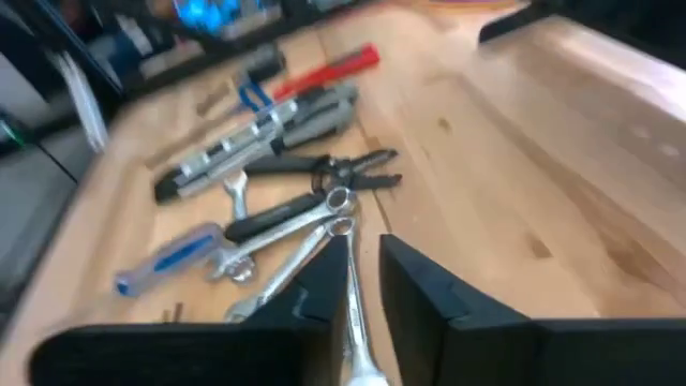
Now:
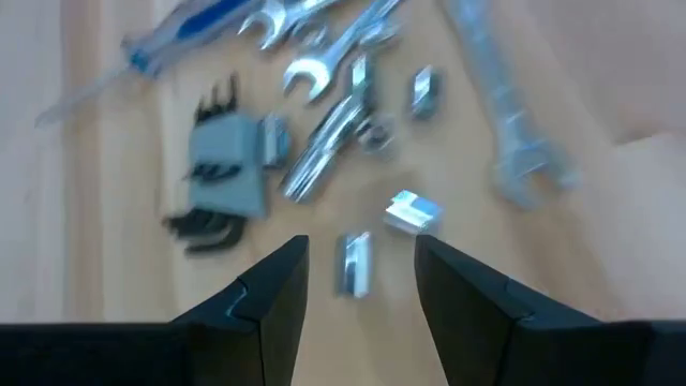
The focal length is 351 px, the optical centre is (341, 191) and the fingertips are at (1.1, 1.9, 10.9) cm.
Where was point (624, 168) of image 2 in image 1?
out of view
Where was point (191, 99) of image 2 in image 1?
[157, 312]
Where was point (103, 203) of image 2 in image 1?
out of view
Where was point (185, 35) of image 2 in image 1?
[160, 269]
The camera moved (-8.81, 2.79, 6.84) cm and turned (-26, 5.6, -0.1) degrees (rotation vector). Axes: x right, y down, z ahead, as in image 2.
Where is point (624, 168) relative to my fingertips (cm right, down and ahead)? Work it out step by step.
Same point in image 1: out of view, so can't triangulate
Depth ≈ 15.0 cm
Right of the camera ≈ 12.3 cm
Down from the camera ≈ -1.0 cm
From the fingertips = (right, down, depth) - fingertips = (12.3, -1.0, 15.0) - (1.1, 1.9, 10.9) = (11.2, -2.9, 4.1) cm
Between the fingers? no
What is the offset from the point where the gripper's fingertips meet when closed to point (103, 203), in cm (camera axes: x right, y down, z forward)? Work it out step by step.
Same point in image 1: out of view, so can't triangulate
Depth ≈ 20.5 cm
Right of the camera ≈ -14.1 cm
Down from the camera ≈ 0.7 cm
From the fingertips = (right, down, depth) - fingertips = (-14.1, 0.7, 20.5) - (1.1, 1.9, 10.9) = (-15.2, -1.2, 9.6) cm
Between the fingers? no
